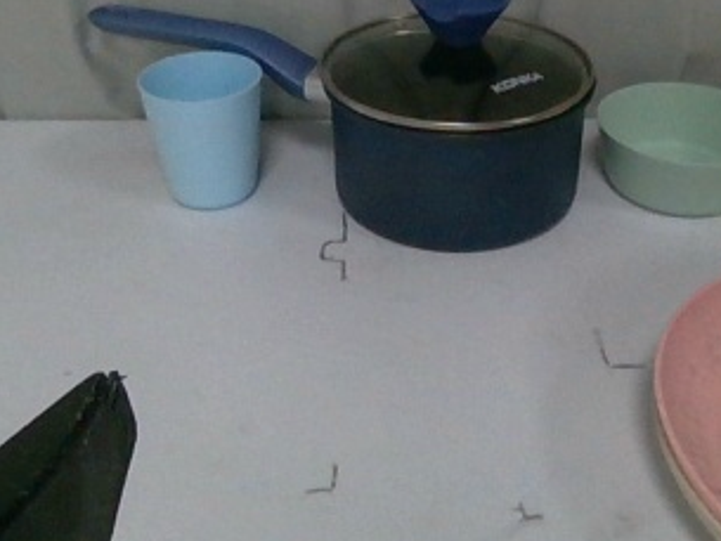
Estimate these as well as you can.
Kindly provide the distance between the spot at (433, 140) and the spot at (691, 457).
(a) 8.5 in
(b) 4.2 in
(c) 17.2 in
(a) 8.5 in

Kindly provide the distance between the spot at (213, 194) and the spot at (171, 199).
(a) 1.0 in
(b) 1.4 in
(b) 1.4 in

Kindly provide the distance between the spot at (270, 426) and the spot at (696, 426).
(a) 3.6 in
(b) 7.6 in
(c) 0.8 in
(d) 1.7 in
(b) 7.6 in

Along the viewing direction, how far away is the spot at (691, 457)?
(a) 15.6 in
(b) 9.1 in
(a) 15.6 in

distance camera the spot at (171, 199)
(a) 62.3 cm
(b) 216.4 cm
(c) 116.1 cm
(a) 62.3 cm

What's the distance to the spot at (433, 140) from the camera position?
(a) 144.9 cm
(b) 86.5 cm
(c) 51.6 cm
(c) 51.6 cm

